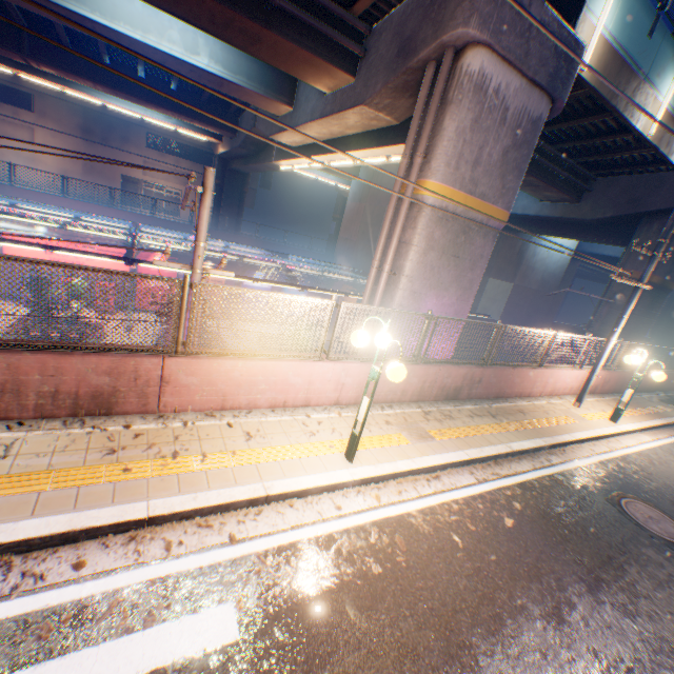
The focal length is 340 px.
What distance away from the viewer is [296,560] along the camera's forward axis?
3918 millimetres

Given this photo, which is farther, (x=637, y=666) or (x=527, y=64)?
(x=527, y=64)

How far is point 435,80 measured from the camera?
26.5 feet

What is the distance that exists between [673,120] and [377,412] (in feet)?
53.1

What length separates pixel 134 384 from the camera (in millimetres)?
5059

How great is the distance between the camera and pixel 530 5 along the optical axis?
7316 mm

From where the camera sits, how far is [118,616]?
3.01 meters

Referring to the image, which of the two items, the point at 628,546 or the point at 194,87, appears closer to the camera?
the point at 628,546

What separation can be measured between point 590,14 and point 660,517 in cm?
1254

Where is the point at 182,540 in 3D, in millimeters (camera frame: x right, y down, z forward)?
(-1735, 2291, 3789)

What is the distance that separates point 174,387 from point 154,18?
45.6 ft

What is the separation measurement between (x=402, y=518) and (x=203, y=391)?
3695 millimetres

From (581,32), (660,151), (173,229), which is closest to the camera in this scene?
(581,32)

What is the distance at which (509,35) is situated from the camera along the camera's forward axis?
735 cm

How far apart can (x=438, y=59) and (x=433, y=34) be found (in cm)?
49

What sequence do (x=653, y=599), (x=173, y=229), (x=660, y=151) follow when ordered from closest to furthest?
(x=653, y=599) < (x=660, y=151) < (x=173, y=229)

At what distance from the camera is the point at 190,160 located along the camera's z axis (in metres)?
41.4

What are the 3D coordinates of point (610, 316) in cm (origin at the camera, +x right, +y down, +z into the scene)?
(1334, -100, 1645)

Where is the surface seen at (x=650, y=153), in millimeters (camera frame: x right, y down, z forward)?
(12413, -7281, 13352)

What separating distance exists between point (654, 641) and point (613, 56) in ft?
46.6

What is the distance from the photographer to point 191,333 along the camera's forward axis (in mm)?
5133

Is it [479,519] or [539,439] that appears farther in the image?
[539,439]

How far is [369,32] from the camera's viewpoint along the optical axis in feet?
31.5
